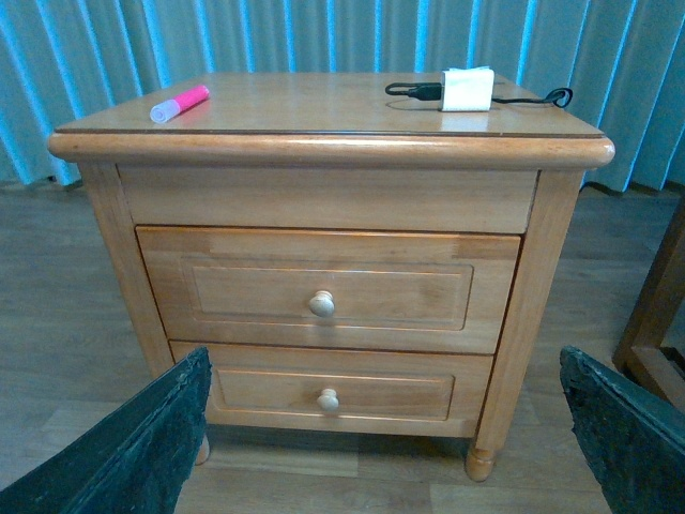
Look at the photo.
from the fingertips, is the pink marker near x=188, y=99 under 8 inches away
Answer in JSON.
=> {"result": false}
